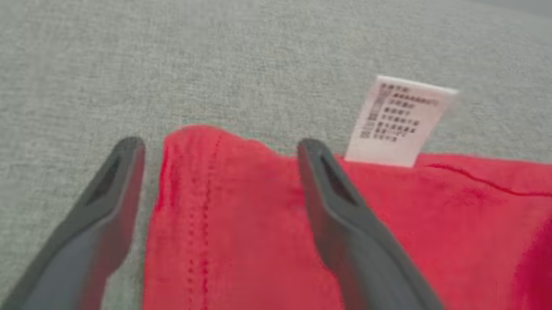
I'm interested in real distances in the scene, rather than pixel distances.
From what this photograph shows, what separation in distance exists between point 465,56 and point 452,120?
6.3cm

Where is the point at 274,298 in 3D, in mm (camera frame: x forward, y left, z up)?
(119, 1, -41)

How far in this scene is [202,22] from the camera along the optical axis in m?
0.191

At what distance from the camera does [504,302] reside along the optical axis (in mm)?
137

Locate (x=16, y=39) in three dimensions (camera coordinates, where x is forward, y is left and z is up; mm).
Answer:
(153, 108, 48)

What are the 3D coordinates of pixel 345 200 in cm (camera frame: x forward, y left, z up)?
(8.7, -1.4, -0.9)

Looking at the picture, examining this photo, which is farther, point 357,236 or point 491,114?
point 491,114

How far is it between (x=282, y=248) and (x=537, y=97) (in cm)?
17.2

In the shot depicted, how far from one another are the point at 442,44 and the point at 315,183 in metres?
0.182

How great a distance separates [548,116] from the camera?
20.9cm

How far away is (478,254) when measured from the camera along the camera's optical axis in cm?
14.6

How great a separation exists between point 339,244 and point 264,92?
0.329 ft

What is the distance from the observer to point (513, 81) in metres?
0.224

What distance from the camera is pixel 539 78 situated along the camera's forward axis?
9.19 inches

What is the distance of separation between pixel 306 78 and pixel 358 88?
2.4cm

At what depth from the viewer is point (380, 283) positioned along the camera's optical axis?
70mm

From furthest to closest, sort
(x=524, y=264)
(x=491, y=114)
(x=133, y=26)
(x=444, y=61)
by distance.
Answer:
(x=444, y=61) > (x=491, y=114) > (x=133, y=26) > (x=524, y=264)

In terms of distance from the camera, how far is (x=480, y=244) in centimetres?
14.9

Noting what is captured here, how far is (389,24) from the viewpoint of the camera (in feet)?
0.774

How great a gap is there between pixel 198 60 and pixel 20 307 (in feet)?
0.430

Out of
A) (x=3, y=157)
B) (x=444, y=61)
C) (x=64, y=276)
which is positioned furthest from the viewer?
(x=444, y=61)

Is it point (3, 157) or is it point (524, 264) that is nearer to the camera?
point (3, 157)

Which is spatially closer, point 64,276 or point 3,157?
point 64,276
